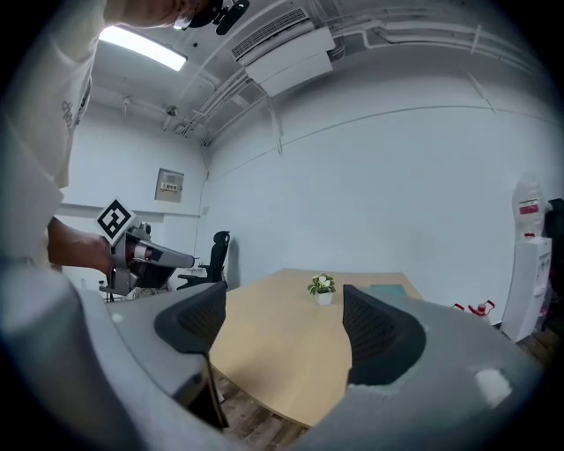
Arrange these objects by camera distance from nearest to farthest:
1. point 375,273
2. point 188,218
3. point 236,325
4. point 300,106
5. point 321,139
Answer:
point 236,325 → point 375,273 → point 321,139 → point 300,106 → point 188,218

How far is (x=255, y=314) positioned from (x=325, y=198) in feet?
3.31

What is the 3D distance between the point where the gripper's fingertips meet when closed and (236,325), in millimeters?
477

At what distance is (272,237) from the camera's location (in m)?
1.43

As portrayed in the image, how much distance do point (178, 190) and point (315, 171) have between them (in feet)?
7.21

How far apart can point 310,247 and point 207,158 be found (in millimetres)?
2567

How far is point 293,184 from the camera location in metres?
1.31

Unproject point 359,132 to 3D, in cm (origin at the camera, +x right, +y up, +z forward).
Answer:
(69.0, 80.7, 96.6)

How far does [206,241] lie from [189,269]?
1.941 feet

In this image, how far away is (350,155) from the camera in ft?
3.35

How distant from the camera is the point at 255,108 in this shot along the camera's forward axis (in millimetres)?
1633

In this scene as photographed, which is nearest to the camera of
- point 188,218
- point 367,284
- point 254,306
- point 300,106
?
point 254,306

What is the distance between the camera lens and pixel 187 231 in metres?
2.03

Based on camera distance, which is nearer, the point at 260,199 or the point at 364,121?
the point at 364,121

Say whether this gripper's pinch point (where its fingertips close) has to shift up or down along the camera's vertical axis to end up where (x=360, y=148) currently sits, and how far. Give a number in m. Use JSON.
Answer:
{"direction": "up", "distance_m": 0.691}

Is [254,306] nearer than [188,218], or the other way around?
[254,306]

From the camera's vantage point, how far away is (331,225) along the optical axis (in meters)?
1.10

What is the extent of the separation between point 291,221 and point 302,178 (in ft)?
1.45

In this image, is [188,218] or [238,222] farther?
[188,218]

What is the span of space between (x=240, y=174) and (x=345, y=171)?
1.39 meters

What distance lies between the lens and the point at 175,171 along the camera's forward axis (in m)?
1.84

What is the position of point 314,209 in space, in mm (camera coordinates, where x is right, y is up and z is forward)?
(283, 120, 1189)

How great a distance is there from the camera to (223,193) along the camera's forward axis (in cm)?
198.4

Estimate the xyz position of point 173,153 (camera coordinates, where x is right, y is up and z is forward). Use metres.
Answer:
(-1.889, 1.183, 1.759)

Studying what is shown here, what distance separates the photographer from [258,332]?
0.38 m

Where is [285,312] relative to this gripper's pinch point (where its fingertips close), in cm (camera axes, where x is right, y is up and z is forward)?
(1.6, -33.1, 39.9)

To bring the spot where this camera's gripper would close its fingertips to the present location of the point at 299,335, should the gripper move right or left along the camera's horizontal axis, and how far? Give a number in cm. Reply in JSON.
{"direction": "right", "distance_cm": 6.0}
